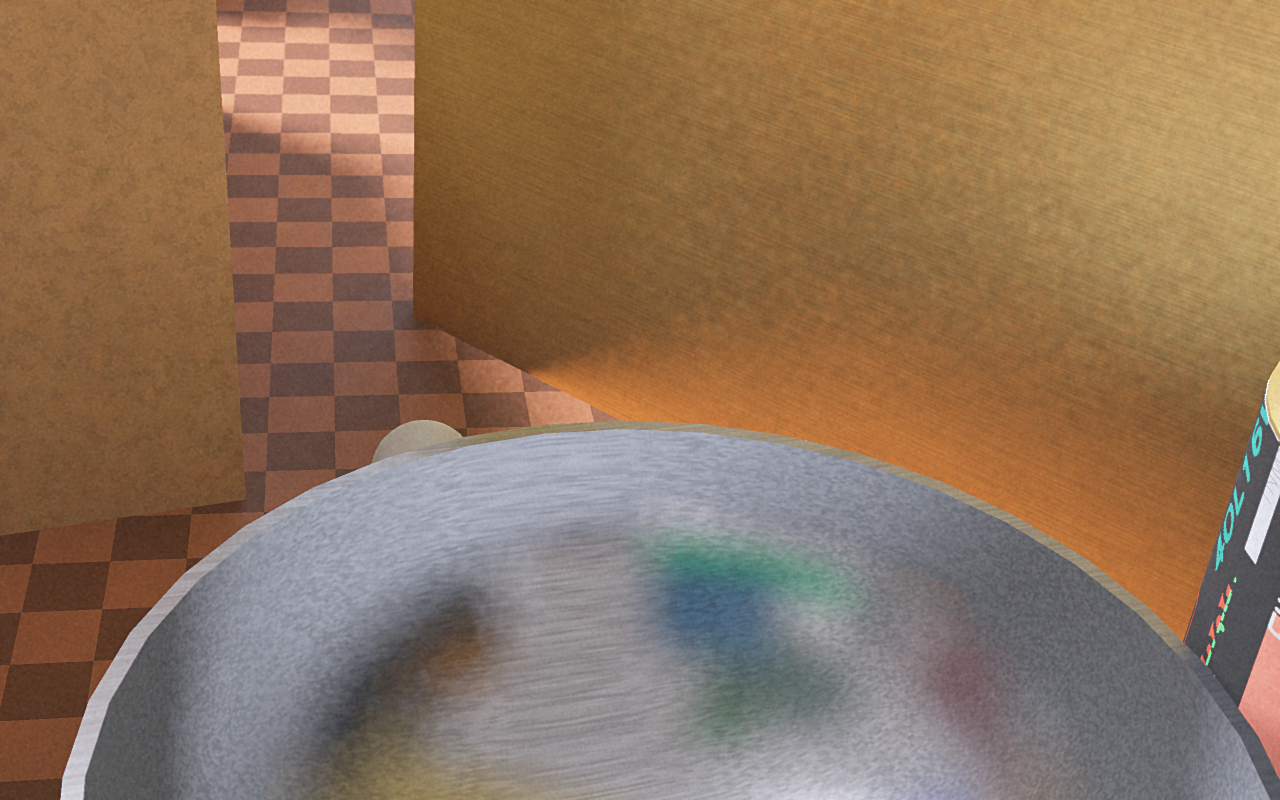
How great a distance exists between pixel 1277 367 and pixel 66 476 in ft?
0.835

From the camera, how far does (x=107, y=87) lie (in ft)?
1.096

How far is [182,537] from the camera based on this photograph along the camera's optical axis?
0.384m

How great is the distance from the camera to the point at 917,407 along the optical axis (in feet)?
1.235

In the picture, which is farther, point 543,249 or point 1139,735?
point 543,249

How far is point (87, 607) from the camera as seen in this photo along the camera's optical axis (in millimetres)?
361

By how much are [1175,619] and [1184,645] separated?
7.9cm

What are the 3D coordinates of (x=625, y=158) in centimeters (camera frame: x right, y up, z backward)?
(-0.3, 5.7, -40.2)

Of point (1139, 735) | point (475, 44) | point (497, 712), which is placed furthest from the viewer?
point (475, 44)

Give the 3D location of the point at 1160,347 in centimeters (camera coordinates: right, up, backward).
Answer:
(10.3, 1.0, -33.3)

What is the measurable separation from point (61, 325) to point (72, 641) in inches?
2.62

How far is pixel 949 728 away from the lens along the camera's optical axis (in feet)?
1.027

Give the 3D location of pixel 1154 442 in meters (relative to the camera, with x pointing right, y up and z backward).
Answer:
(0.104, -0.009, -0.342)

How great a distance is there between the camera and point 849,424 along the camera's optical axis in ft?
1.282

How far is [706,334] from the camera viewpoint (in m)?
0.408

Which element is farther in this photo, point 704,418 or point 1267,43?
point 704,418

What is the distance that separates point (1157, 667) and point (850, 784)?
0.064 meters

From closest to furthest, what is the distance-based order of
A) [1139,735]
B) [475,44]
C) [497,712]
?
[1139,735]
[497,712]
[475,44]

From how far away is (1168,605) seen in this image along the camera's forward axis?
356 mm

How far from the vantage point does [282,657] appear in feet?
0.967

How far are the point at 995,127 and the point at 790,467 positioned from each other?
81mm

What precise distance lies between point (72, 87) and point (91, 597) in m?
0.109
